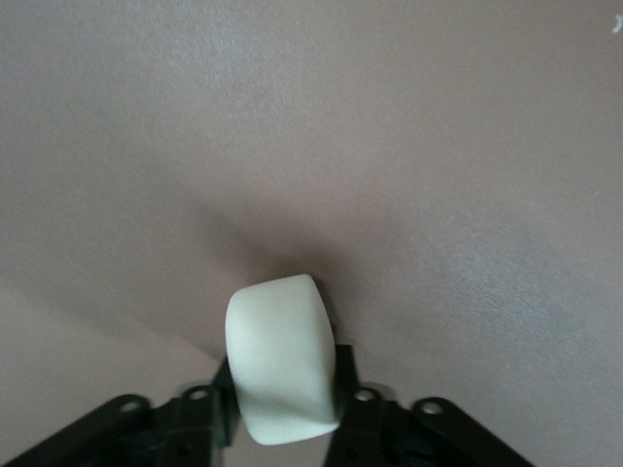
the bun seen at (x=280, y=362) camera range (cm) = 12.5
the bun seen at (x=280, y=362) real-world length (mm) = 55
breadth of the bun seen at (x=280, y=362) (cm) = 3.6
